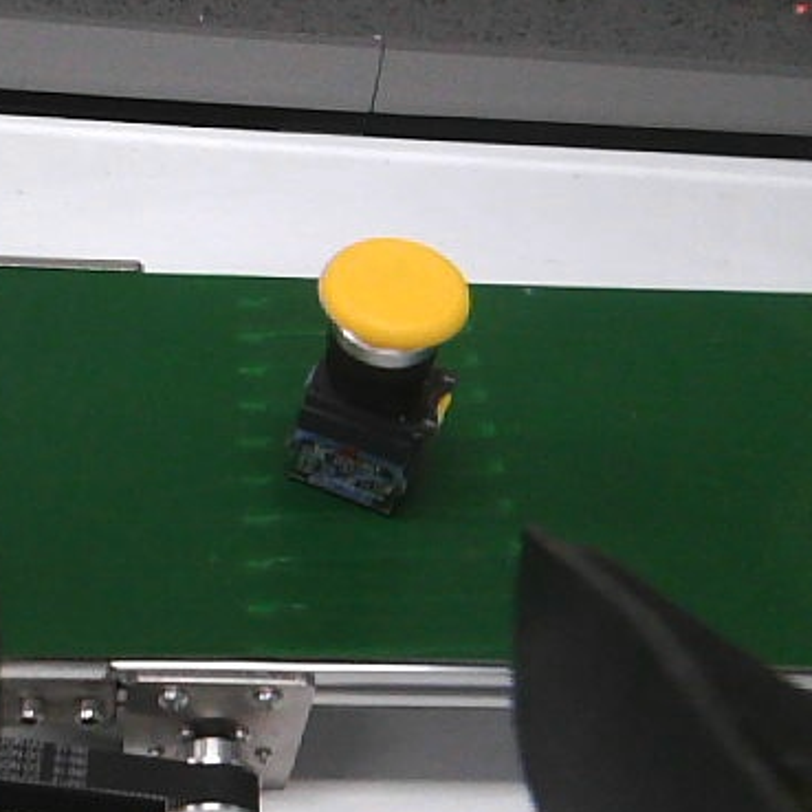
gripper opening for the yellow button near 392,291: 38 millimeters.
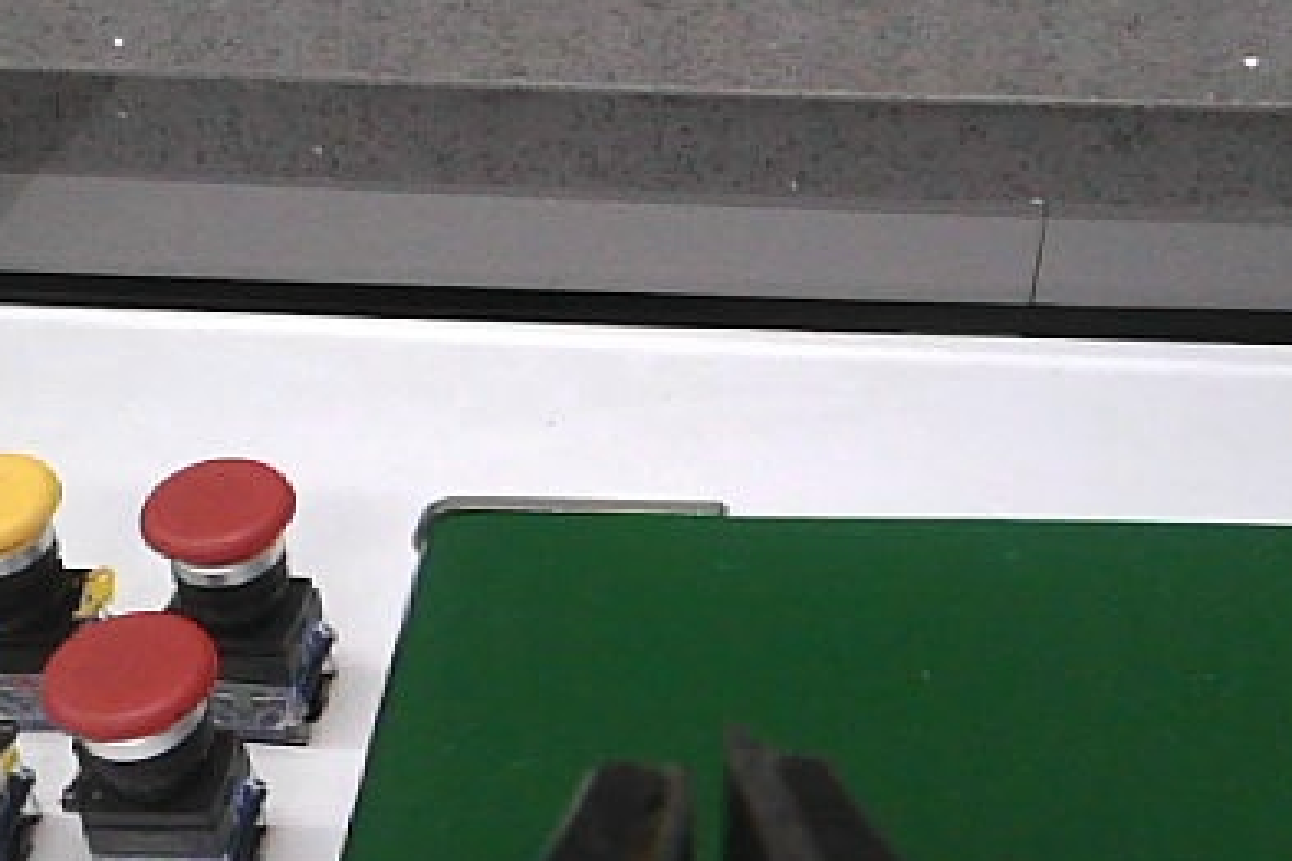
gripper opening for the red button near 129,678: 37 millimeters.
